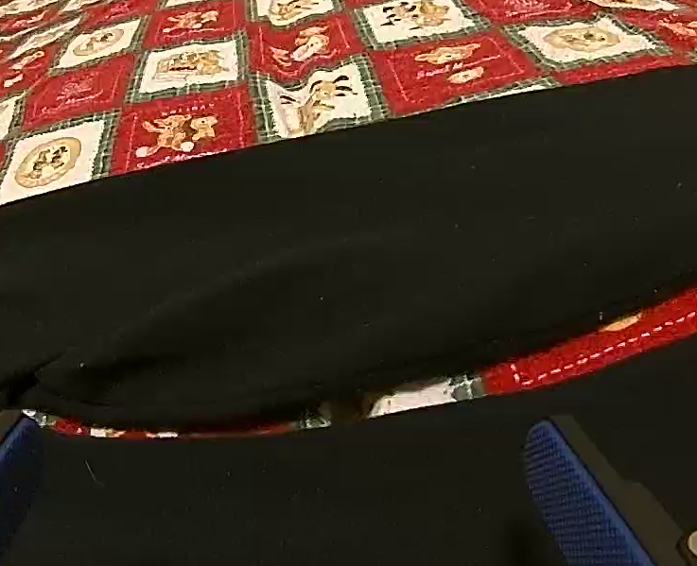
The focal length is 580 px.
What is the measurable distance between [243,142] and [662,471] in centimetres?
27.5

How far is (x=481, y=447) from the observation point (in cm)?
15.6

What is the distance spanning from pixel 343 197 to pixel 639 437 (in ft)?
0.517

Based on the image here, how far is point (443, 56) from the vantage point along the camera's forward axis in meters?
0.352

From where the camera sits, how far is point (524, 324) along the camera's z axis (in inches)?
7.26

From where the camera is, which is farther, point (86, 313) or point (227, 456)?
point (86, 313)

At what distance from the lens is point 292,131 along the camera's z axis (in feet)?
1.057

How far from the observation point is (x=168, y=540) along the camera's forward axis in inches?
5.75

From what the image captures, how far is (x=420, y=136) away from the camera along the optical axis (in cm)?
26.7

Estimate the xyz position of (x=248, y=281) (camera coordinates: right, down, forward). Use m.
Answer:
(-0.038, -0.001, 0.217)

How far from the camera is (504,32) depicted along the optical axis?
0.362 metres

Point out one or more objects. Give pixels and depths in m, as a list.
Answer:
- pants [373,542]: 0.138 m
- quilt [278,4]: 0.483 m

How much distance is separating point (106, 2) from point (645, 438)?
2.400 feet

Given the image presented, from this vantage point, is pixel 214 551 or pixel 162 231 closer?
pixel 214 551

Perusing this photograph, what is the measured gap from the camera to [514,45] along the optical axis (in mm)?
341

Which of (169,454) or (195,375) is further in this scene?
(195,375)

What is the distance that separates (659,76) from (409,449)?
23.5 cm

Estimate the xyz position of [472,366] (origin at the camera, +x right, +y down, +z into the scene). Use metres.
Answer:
(0.041, 0.027, 0.187)
